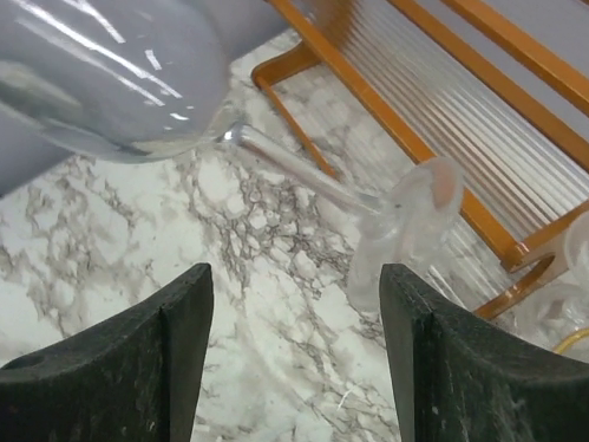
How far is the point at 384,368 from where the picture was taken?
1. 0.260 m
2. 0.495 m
2. 0.495 m
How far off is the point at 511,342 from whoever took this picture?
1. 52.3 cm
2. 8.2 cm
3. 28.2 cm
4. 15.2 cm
2. 8.2 cm
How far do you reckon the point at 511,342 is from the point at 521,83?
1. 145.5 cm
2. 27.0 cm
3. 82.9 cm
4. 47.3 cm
4. 47.3 cm
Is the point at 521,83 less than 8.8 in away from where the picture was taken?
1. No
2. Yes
1. No
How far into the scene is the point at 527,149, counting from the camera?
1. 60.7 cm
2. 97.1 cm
1. 60.7 cm
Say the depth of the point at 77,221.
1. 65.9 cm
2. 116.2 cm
1. 65.9 cm
